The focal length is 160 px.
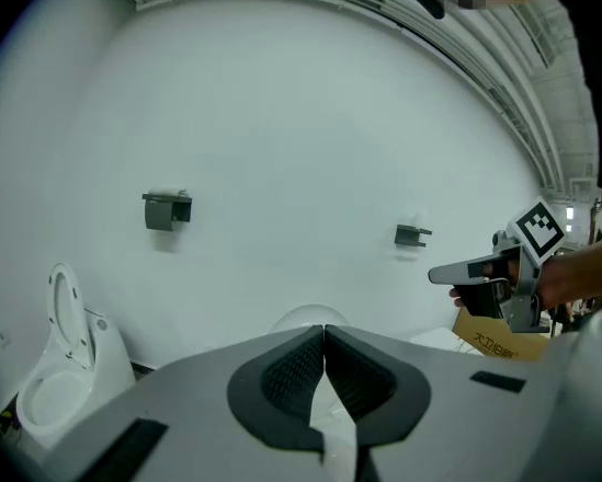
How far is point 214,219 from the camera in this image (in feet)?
2.172

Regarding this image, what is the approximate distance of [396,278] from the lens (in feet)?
2.657

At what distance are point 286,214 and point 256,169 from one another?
22.6 centimetres

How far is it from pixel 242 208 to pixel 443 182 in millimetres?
1122

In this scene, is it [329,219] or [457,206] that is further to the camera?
[457,206]

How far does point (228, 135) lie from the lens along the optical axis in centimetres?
61.4

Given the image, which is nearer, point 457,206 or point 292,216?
point 292,216

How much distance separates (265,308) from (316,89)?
105.5 centimetres

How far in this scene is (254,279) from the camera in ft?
2.356

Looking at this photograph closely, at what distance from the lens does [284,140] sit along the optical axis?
2.115 ft

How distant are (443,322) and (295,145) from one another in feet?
5.118

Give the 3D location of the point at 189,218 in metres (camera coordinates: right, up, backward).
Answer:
(-0.474, 0.095, -0.645)

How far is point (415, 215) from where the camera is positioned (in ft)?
2.508

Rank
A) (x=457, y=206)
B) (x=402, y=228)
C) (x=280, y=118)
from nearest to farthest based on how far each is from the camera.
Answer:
(x=280, y=118) → (x=402, y=228) → (x=457, y=206)

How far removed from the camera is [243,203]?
0.667m

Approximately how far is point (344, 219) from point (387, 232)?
24.5 centimetres

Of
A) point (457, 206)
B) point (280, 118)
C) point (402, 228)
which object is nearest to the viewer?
point (280, 118)

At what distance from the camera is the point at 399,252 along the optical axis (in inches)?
31.04

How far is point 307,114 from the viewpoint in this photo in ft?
2.083

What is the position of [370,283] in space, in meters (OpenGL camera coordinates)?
(0.352, -0.219, -0.791)

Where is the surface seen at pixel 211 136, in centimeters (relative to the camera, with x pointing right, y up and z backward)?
(-38.9, 43.9, -60.5)

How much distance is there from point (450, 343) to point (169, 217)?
1522mm
